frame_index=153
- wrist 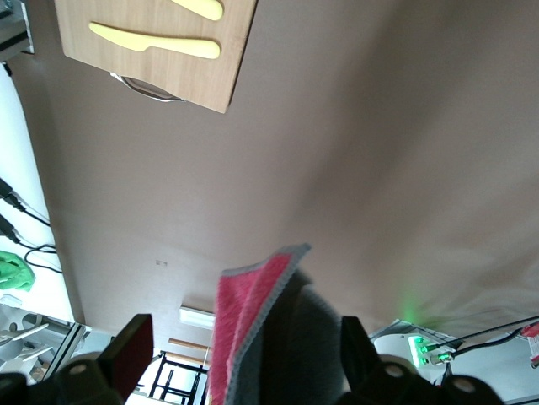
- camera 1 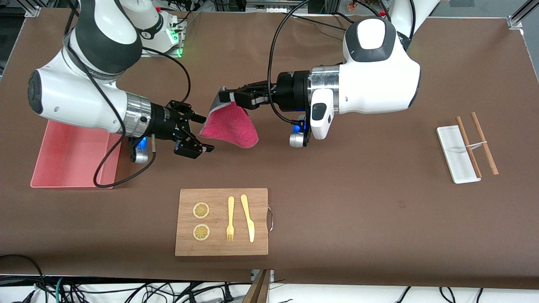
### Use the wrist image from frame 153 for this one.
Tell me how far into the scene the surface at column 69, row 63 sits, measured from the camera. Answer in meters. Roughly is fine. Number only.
0.48

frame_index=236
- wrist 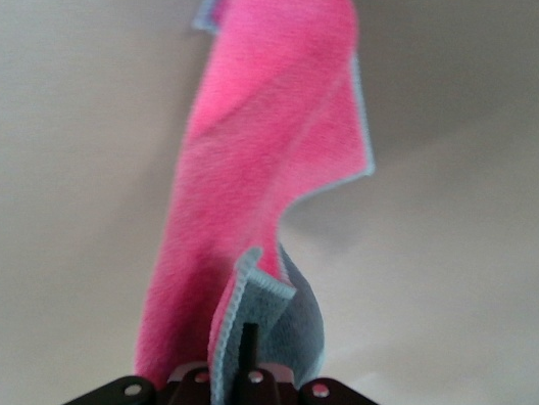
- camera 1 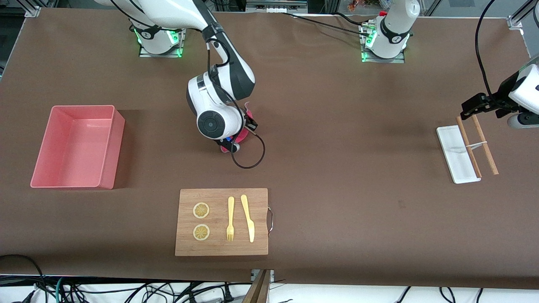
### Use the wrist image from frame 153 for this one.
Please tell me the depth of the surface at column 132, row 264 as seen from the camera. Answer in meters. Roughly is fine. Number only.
0.89

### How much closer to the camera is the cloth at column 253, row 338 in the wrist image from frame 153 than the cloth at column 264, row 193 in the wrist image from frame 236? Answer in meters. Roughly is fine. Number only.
0.07

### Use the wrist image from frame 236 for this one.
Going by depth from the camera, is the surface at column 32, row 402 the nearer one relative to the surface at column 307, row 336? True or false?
false

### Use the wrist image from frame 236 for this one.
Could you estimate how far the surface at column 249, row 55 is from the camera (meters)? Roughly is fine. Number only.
0.19

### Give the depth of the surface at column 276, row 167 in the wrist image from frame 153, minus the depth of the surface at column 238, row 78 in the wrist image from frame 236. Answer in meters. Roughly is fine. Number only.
0.37

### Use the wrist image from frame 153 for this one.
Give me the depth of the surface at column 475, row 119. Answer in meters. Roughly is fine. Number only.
0.45

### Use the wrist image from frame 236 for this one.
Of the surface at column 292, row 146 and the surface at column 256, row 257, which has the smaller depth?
surface at column 256, row 257

